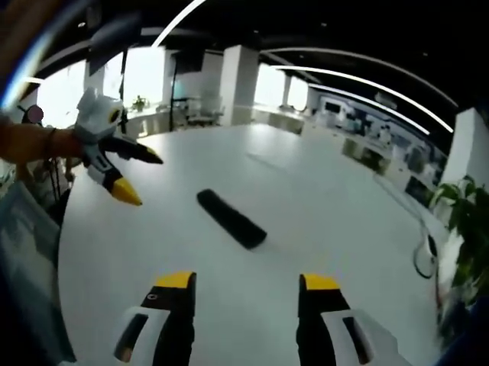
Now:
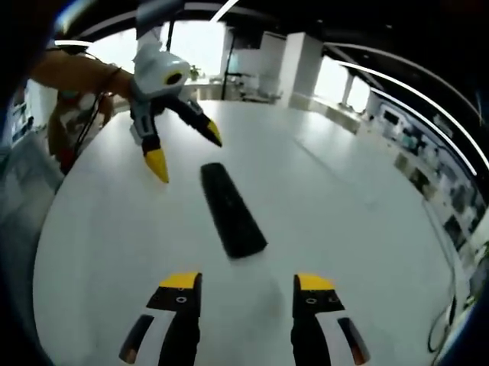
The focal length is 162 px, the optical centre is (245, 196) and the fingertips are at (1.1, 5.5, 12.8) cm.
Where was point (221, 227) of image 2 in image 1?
[231, 231]
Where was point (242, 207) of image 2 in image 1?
[239, 214]
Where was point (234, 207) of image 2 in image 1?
[233, 214]
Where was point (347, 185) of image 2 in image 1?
[303, 180]
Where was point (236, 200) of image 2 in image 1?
[232, 209]
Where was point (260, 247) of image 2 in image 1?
[263, 237]
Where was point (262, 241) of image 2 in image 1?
[262, 232]
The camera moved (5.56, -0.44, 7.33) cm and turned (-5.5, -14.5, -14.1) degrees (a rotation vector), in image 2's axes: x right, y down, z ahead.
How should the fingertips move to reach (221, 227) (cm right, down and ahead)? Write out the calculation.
In image 1: (231, 231)
Lens distortion: small
With the camera's turn undone = (231, 231) rotated by (5.5, 14.5, 14.1) degrees = (266, 216)
Shift in x = 266 - 221 = 45 px
Pixels from centre = 266 - 245 = 21 px
Depth = (focal length × move right - pixels from centre × move ahead) / shift = (162 × 5.56 - 21 × 7.33) / 45 = (900.72 - 153.93) / 45 = 746.79 / 45 = 16.6 cm
Right of the camera = (x - centre x) × depth / focal length = (221 - 245) × 16.6 / 162 = -2.5 cm
Down from the camera = (y - centre y) × depth / focal length = (227 - 196) × 16.6 / 162 = 3.2 cm
From the fingertips = (right, down, depth) - fingertips = (-2.5, 3.2, 16.6) - (1.1, 5.5, 12.8) = (-3.6, -2.3, 3.8) cm
Would closing now pinch that exact spot? no
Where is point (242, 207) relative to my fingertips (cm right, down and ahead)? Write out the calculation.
In image 1: (239, 214)
Lens distortion: small
With the camera's turn undone = (239, 214) rotated by (5.5, 14.5, 14.1) degrees = (278, 202)
Shift in x = 278 - 242 = 36 px
Pixels from centre = 278 - 245 = 33 px
Depth = (focal length × move right - pixels from centre × move ahead) / shift = (162 × 5.56 - 33 × 7.33) / 36 = (900.72 - 241.89) / 36 = 658.83 / 36 = 18.3 cm
Right of the camera = (x - centre x) × depth / focal length = (242 - 245) × 18.3 / 162 = -0.3 cm
Down from the camera = (y - centre y) × depth / focal length = (207 - 196) × 18.3 / 162 = 1.2 cm
From the fingertips = (right, down, depth) - fingertips = (-0.3, 1.2, 18.3) - (1.1, 5.5, 12.8) = (-1.4, -4.3, 5.5) cm
Would closing now pinch that exact spot? no
